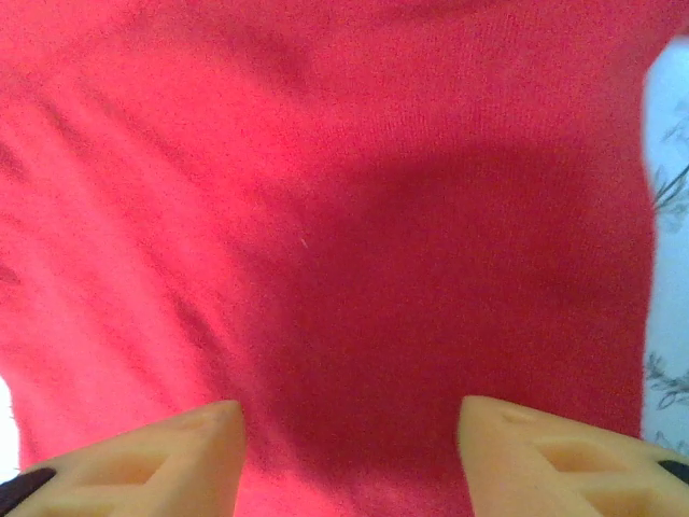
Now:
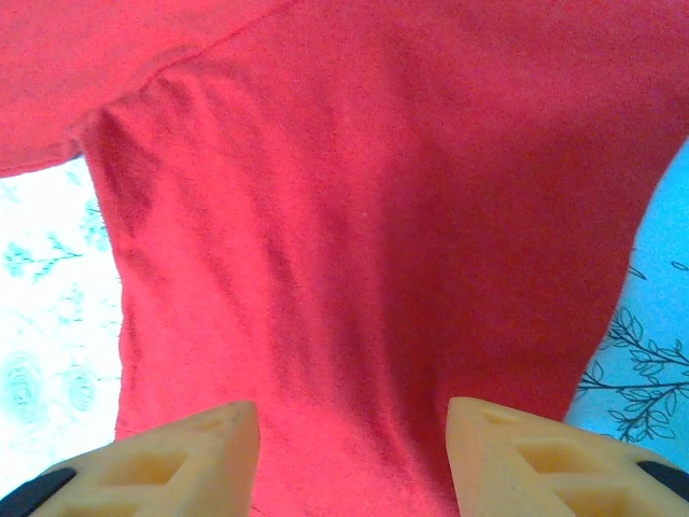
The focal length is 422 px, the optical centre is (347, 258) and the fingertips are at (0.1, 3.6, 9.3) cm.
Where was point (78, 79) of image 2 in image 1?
out of view
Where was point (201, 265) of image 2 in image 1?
[96, 341]
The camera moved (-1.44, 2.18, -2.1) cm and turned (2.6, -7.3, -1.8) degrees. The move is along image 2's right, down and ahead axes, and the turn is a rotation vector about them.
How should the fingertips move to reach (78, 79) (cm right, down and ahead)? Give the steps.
Same point in image 1: out of view, so can't triangulate
Depth ≈ 17.6 cm
Right of the camera ≈ -11.4 cm
Down from the camera ≈ -7.6 cm
From the fingertips = (right, down, depth) - fingertips = (-11.4, -7.6, 17.6) - (0.1, 3.6, 9.3) = (-11.5, -11.2, 8.3) cm
Between the fingers? no
